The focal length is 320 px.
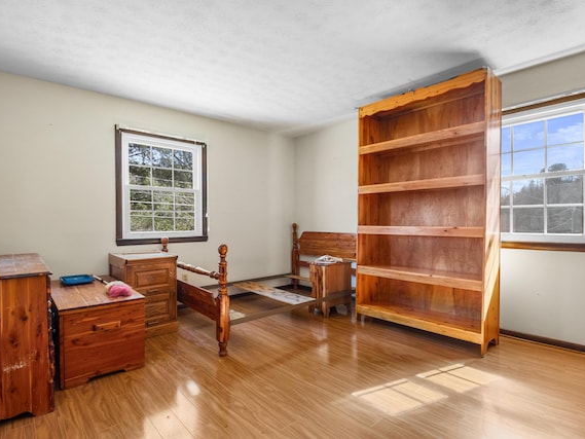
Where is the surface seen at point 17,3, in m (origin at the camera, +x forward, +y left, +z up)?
(2.08, 1.82, 1.43)

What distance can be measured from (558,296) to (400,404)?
6.62 ft

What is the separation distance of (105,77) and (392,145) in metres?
3.04

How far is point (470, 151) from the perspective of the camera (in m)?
3.35

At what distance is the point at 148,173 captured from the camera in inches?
159

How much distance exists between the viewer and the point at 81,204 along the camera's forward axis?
11.5 ft

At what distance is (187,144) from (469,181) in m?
3.40

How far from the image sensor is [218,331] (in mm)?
2886

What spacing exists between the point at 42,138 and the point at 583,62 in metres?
5.16

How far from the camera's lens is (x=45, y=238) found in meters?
3.27

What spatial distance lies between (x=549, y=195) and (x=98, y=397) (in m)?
4.15

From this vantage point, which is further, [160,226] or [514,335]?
[160,226]

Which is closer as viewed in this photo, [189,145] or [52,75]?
[52,75]

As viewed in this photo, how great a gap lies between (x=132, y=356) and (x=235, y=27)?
105 inches

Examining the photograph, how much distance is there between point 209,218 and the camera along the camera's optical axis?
456 cm

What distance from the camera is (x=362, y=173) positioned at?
3.86 meters

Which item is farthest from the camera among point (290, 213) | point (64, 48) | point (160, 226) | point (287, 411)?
point (290, 213)

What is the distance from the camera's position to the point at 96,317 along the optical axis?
2.37 meters

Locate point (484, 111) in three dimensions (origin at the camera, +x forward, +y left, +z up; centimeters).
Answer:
(294, -173, 97)

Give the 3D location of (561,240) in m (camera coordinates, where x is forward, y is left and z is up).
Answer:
(3.02, -2.47, -0.19)

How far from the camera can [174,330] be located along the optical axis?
341 cm

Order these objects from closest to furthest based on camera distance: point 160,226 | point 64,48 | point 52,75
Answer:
1. point 64,48
2. point 52,75
3. point 160,226

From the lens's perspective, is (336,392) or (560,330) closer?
(336,392)
